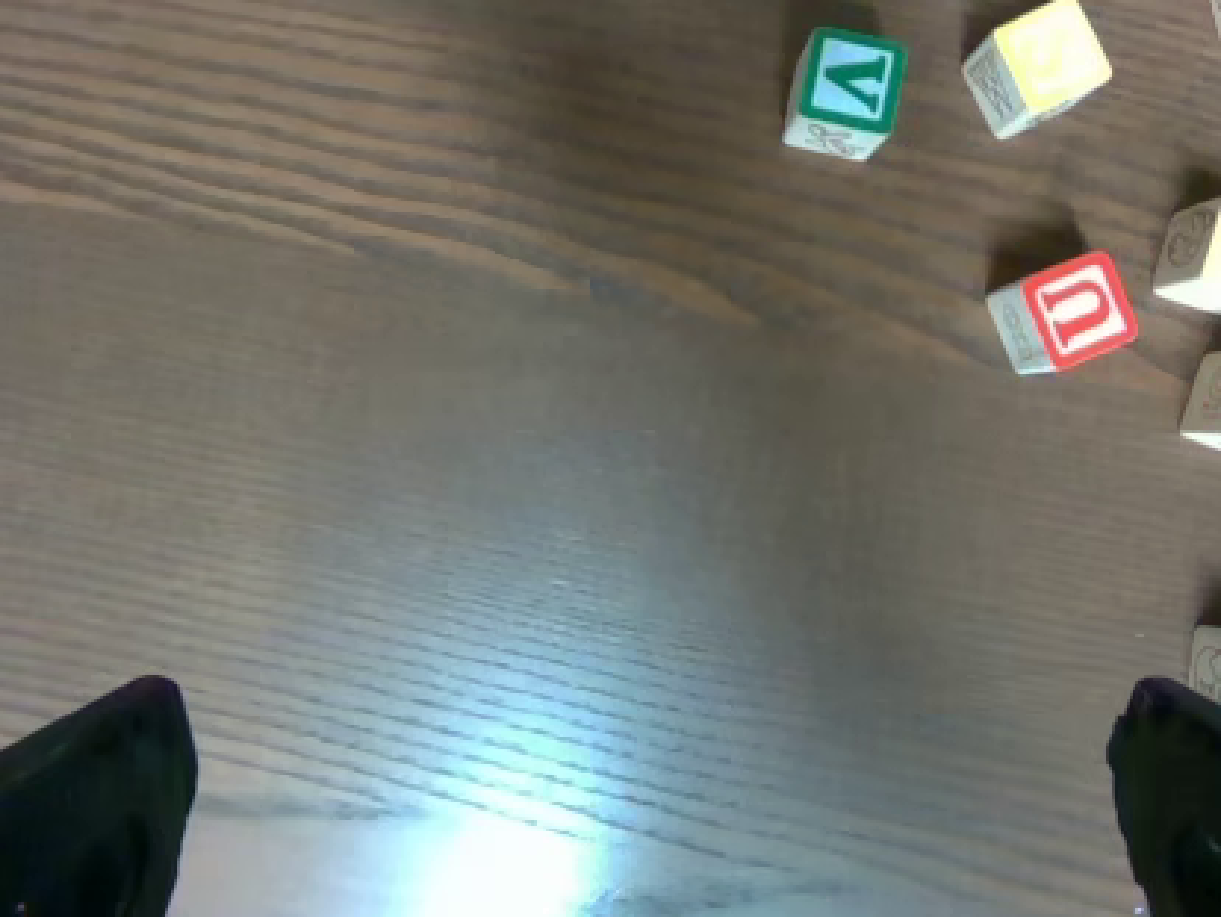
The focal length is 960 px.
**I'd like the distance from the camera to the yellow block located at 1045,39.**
12 inches.

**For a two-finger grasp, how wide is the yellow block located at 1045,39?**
1 inch.

